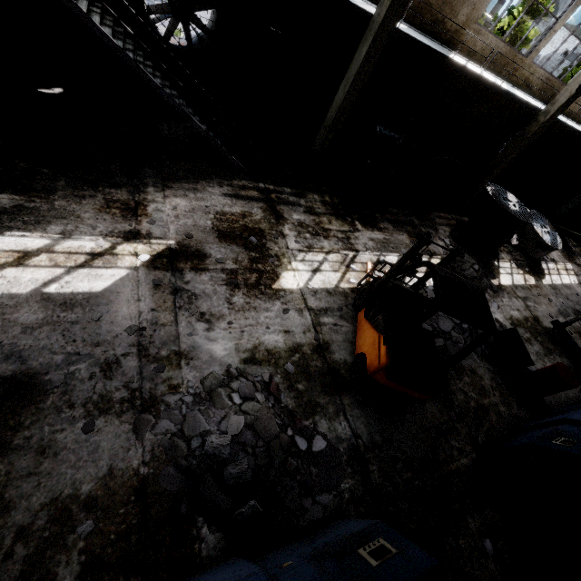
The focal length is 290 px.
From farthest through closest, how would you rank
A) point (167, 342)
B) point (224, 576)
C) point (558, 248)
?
1. point (558, 248)
2. point (167, 342)
3. point (224, 576)

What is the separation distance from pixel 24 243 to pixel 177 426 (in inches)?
156

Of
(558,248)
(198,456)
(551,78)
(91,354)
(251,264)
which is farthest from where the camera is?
(551,78)

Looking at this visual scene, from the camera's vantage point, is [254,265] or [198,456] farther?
[254,265]

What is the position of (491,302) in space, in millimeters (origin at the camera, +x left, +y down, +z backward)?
(-6592, 402, -9523)

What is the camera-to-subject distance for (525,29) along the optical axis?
27219 millimetres

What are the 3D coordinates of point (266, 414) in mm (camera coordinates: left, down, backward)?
(361, 1858, -4355)

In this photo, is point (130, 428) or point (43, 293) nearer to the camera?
point (130, 428)

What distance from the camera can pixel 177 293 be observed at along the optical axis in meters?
5.37

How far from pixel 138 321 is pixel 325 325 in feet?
11.8

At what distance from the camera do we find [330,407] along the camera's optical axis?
5246 mm

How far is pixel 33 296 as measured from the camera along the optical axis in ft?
14.5

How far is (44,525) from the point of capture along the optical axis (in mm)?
3166

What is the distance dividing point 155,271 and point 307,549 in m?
4.79

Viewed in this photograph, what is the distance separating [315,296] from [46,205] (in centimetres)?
552

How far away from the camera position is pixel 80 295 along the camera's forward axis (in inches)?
185

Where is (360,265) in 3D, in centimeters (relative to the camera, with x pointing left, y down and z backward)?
(-193, -69, -799)

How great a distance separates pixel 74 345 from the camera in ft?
14.0

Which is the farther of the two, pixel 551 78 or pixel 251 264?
pixel 551 78

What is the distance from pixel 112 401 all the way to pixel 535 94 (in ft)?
68.2

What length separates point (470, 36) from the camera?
11070mm

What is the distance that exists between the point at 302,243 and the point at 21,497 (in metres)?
6.49

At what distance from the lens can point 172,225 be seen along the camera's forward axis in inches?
246
